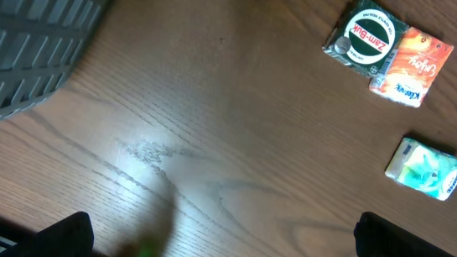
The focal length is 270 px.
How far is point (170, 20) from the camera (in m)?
0.300
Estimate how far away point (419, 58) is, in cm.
28.8
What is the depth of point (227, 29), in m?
0.304
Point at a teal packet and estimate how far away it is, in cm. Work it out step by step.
Pixel: (423, 169)
Endpoints: (417, 189), (435, 149)
Size in pixels = sqrt((435 - 417)**2 + (189 - 149)**2) = 44 px
Physical size ~ 5.1 cm
Distance = focal length * physical size / size in pixels = 270 * 5.1 / 44 = 31.3 cm
